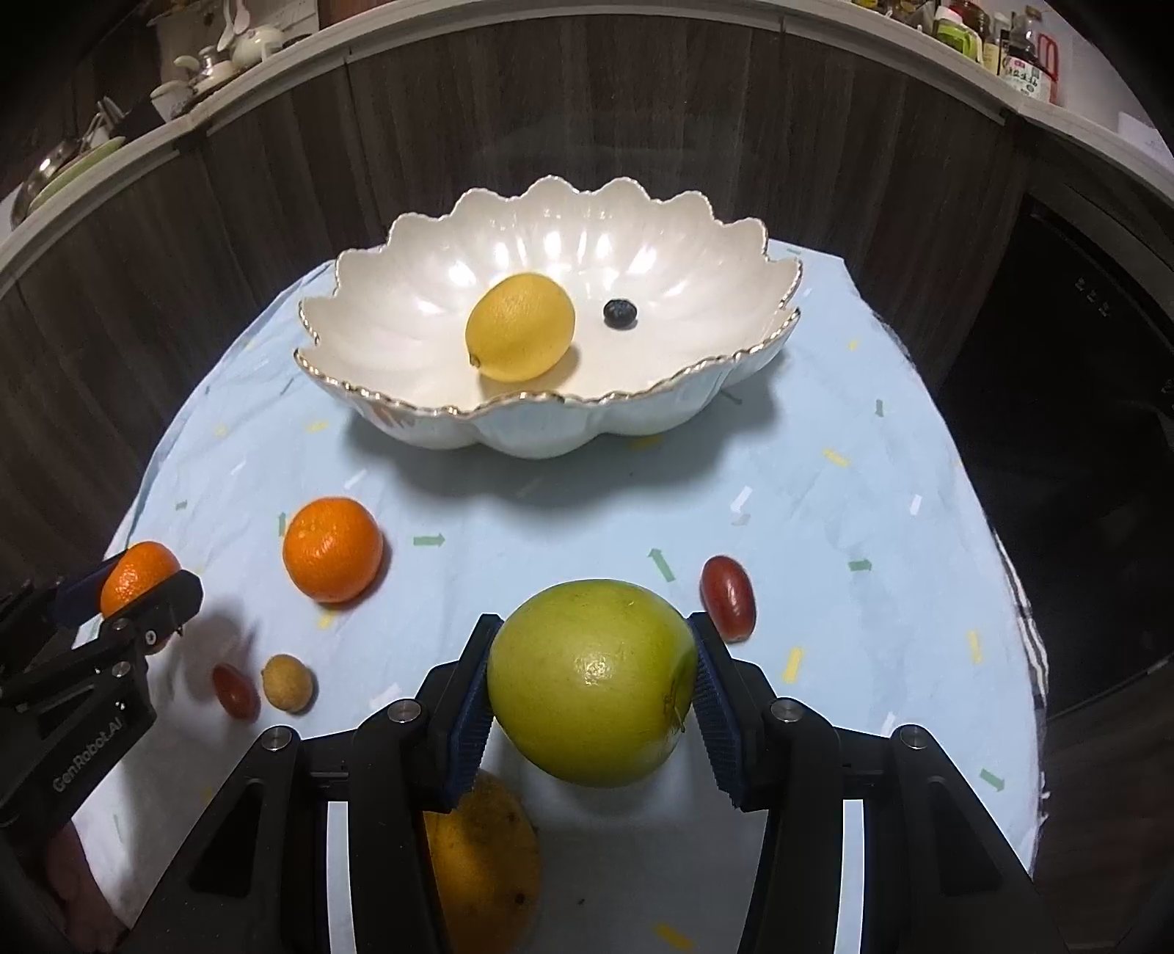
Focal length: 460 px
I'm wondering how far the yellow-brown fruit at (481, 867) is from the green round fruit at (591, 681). About 0.075 meters.
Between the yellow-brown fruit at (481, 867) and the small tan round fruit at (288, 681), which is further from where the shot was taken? The small tan round fruit.
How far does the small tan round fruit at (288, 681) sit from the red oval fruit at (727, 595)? About 0.168 meters.
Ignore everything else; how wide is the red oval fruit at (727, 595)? About 0.019 meters.
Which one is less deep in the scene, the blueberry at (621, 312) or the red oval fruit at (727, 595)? The red oval fruit.
